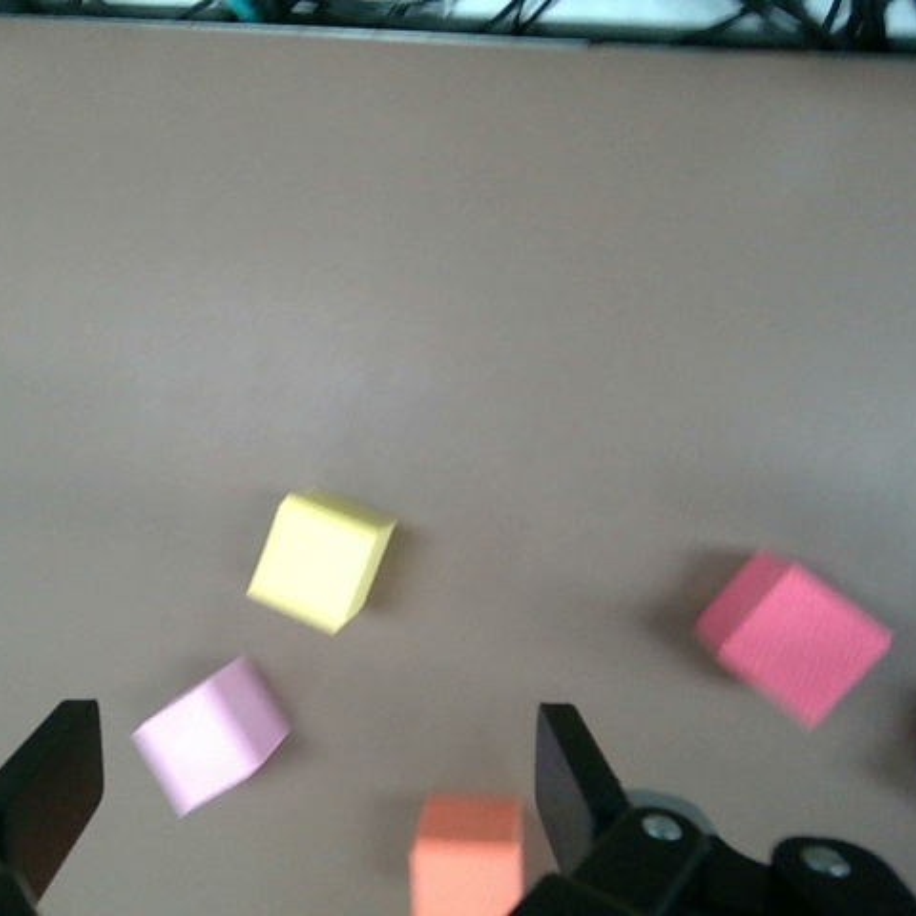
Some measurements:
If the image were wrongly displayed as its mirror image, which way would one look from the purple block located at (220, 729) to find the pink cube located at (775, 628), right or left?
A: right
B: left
B
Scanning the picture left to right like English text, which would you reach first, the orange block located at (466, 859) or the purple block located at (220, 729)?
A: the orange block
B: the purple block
B
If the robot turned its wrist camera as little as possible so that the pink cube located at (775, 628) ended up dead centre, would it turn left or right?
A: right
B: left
A
